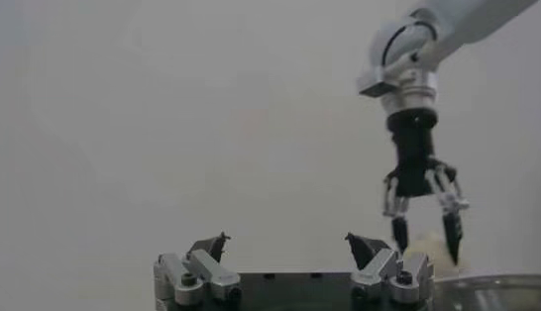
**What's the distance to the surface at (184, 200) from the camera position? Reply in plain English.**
It's 67.6 cm away.

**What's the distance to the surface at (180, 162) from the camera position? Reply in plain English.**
It's 68.3 cm away.

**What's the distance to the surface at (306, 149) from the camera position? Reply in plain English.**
It's 73.3 cm away.

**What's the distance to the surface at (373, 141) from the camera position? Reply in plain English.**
It's 76.1 cm away.

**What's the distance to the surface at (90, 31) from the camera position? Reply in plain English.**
It's 67.1 cm away.

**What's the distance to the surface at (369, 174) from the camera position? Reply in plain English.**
It's 75.4 cm away.

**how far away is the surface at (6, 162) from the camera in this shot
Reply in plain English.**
Approximately 62.6 cm.

